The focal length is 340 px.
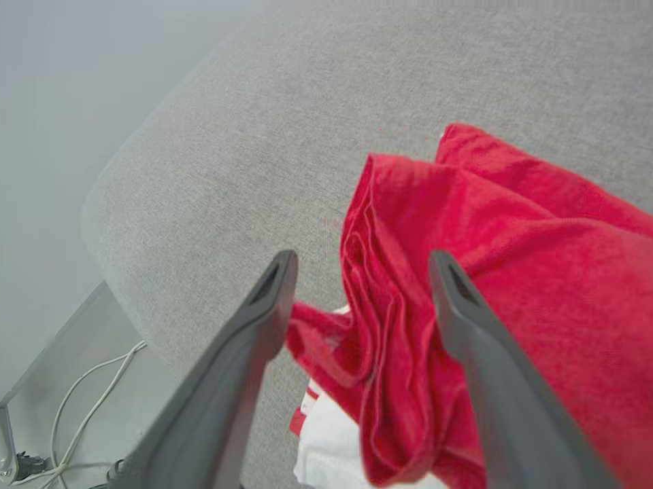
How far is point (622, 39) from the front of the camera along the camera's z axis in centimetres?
18.6

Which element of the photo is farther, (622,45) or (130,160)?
(130,160)

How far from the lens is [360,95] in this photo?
27.0 cm

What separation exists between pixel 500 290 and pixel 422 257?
33 mm

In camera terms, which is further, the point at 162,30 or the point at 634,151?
the point at 162,30

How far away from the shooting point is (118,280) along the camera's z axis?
1.070 feet

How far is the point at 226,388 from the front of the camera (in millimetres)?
67

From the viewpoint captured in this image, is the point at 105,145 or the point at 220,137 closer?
the point at 220,137

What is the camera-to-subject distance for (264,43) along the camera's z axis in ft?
1.39

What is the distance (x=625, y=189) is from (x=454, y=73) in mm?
144

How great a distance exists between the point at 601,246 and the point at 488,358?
7.2cm

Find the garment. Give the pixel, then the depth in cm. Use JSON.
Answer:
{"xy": [570, 272], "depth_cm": 10.4}

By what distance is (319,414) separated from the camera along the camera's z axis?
0.532ft

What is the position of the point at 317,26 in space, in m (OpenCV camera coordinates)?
(-0.010, -0.254, 0.381)

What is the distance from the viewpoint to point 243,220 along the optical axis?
0.27 metres

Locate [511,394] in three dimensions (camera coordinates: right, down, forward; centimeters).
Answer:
(3.5, 2.9, 6.0)

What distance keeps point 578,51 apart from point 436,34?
0.378ft

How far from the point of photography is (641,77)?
166 mm
